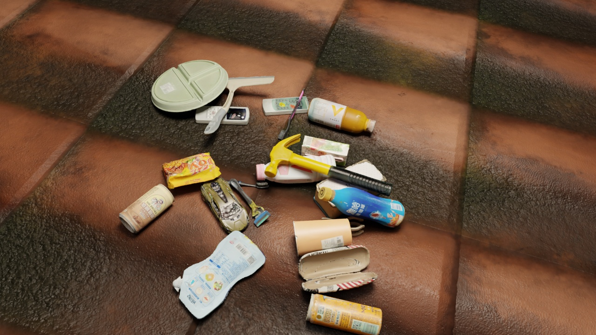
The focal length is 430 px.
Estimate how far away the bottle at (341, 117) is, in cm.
119.8
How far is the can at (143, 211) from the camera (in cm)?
97.9
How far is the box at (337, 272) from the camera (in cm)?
91.2
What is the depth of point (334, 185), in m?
1.02
